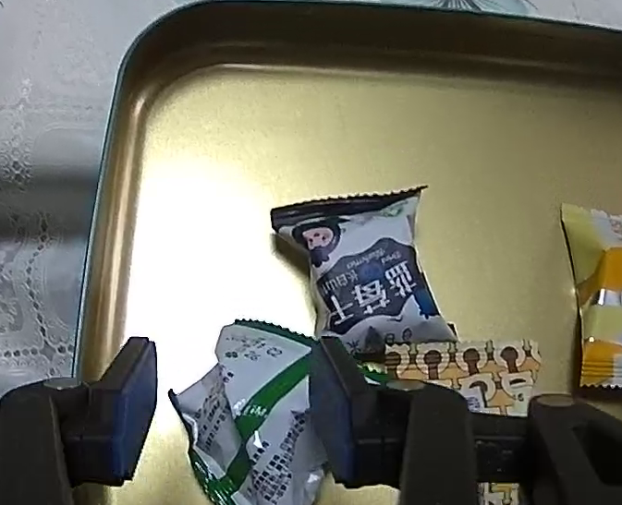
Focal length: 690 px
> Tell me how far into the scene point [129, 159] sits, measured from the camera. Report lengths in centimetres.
24.4cm, roughly.
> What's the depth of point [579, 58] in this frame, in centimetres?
Roughly 27.3cm.
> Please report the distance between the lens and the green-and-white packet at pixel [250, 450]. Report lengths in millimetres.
About 183mm from the camera.
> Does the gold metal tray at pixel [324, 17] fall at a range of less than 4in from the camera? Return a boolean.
False
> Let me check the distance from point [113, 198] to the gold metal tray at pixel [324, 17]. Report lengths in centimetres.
approx 10.5cm
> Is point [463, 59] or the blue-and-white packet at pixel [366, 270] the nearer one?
the blue-and-white packet at pixel [366, 270]
